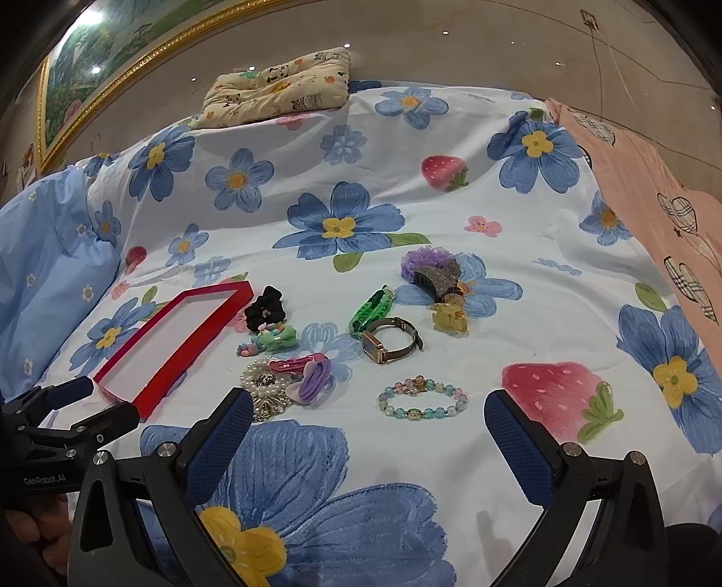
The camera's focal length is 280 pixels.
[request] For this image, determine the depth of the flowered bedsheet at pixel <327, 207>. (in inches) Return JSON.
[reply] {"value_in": 24.8}
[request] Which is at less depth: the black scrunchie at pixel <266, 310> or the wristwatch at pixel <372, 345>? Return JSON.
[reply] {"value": "wristwatch"}
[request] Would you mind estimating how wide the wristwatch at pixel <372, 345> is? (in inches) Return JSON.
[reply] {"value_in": 2.5}
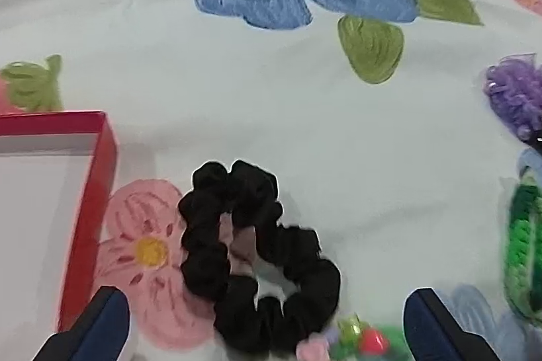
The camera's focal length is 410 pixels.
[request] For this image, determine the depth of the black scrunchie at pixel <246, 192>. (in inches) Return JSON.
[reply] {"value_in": 6.8}
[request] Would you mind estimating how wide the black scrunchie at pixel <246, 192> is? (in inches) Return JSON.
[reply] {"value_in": 2.0}
